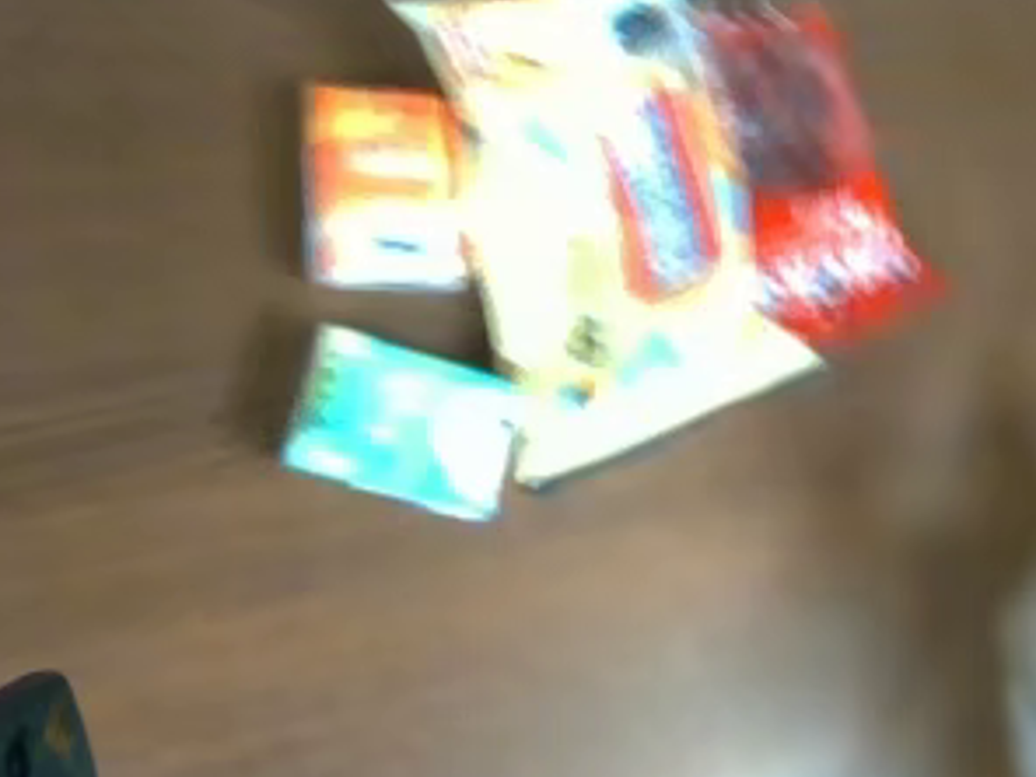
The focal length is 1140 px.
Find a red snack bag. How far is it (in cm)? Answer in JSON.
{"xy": [848, 274], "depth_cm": 51.3}
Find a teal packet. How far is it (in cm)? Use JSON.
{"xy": [407, 418], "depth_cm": 41.7}
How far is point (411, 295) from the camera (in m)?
0.46
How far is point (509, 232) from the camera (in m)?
0.46
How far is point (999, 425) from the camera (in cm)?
56.9
